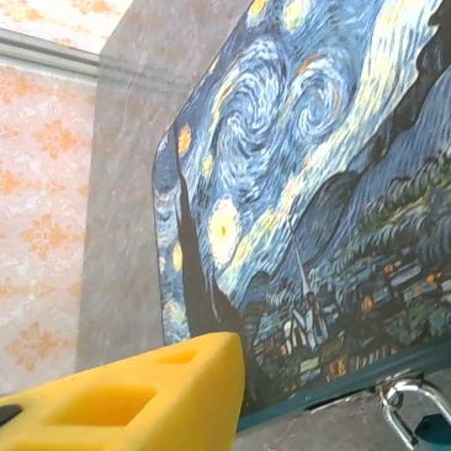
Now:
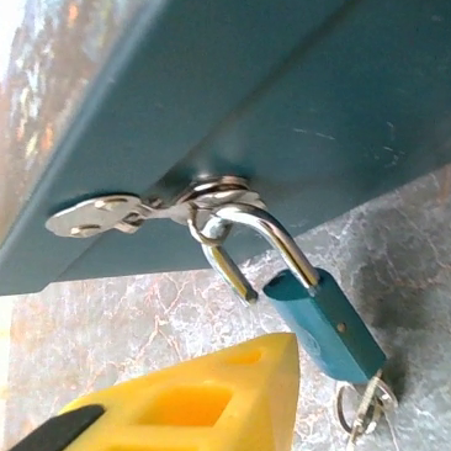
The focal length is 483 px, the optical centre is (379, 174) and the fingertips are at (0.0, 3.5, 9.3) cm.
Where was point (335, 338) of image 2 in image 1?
out of view
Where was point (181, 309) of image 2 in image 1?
[293, 440]
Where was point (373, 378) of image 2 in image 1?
out of view
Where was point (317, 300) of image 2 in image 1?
out of view
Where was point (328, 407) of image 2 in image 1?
out of view
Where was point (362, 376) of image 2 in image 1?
out of view
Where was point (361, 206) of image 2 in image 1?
out of view
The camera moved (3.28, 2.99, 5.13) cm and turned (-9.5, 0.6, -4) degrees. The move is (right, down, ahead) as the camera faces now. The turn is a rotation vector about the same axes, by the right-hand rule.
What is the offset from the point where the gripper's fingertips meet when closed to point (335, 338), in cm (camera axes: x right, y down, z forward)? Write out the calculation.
Match in image 1: out of view, so can't triangulate
Estimated depth ≈ 10.2 cm
Right of the camera = (x - centre x) * depth / focal length = (335 - 379) * 10.2 / 483 = -0.9 cm
Down from the camera = (y - centre y) * depth / focal length = (338 - 174) * 10.2 / 483 = 3.5 cm
From the fingertips = (right, down, depth) - fingertips = (-0.9, 3.5, 10.2) - (0.0, 3.5, 9.3) = (-0.9, 0.0, 0.9) cm
If I closed now, would that point be between the fingertips? maybe
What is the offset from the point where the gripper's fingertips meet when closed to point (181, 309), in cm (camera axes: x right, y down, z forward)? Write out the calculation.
Match in image 1: (293, 440)
Lens distortion: small
With the camera's turn undone = (293, 440) rotated by (9.5, -0.6, 4) degrees = (280, 338)
Shift in x = 280 - 181 = 99 px
Pixels from centre = 280 - 379 = -99 px
Depth = (focal length * move right - pixels from centre * move ahead) / shift = (483 * 3.28 - (-99) * 5.13) / 99 = (1584.24 - (-507.87)) / 99 = 2092.11 / 99 = 21.1 cm
Right of the camera = (x - centre x) * depth / focal length = (181 - 379) * 21.1 / 483 = -8.6 cm
Down from the camera = (y - centre y) * depth / focal length = (309 - 174) * 21.1 / 483 = 5.9 cm
From the fingertips = (right, down, depth) - fingertips = (-8.6, 5.9, 21.1) - (0.0, 3.5, 9.3) = (-8.6, 2.4, 11.8) cm
If I closed now, would that point be between the fingertips? no
